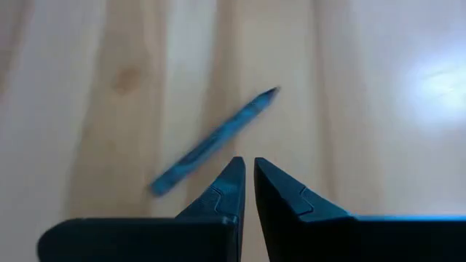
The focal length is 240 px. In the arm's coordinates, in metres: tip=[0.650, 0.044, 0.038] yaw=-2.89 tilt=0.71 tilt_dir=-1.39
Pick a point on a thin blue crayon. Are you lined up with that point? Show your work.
Thin blue crayon: pixel (215, 140)
Where the gripper would land if it went straight down: (254, 171)
Offset right in the image ~ -0.018 m
Offset up in the image ~ 0.013 m
Image right, in the arm's axes = (cos(yaw), sin(yaw)) = (cos(-2.89), sin(-2.89)) = (-0.969, -0.249)
Image up, in the arm's axes = (-sin(yaw), cos(yaw)) = (0.249, -0.969)
Move = offset right * image right + offset up * image up = -0.018 * (-0.969, -0.249) + 0.013 * (0.249, -0.969) = (0.021, -0.008) m
Goal = tip + move = (0.650, 0.044) + (0.021, -0.008) = (0.671, 0.036) m
Distance to move = sqrt(0.021**2 + (-0.008)**2) = 0.022 m
Lined up (within 0.02 m)? 0.022 >= 0.02, so no
